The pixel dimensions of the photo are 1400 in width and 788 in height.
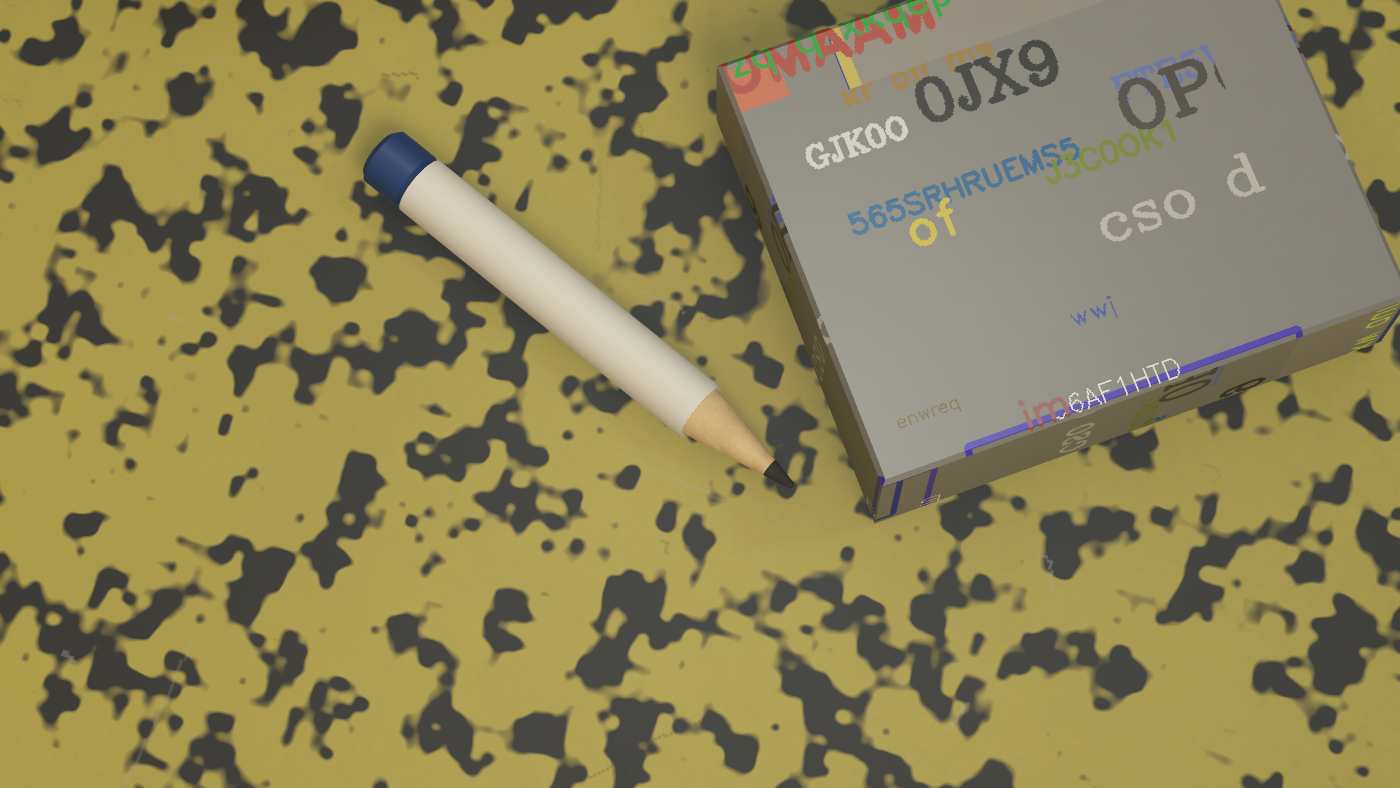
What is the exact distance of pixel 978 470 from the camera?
1.686 ft

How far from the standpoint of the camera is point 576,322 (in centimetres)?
52.4

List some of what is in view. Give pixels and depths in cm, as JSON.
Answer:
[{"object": "pen", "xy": [563, 301], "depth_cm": 52.4}]

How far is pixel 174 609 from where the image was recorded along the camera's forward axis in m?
0.521

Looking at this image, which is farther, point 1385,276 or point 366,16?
point 366,16

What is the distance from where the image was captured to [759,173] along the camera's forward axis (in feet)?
1.686

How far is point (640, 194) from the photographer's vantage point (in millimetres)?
540

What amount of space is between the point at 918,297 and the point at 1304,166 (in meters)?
0.065

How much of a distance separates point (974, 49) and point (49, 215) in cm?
15.5

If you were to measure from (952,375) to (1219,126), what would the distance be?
2.34 inches

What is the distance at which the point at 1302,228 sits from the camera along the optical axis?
1.675ft

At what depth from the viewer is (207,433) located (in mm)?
529

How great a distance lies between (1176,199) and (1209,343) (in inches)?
0.94

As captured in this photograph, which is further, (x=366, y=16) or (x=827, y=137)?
(x=366, y=16)

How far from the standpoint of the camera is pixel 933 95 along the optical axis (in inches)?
20.34

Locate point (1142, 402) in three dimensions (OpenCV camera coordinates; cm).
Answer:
(6.9, 0.1, 51.0)

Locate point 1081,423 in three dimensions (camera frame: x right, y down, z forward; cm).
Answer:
(6.0, 0.5, 50.9)

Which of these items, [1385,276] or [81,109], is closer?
[1385,276]
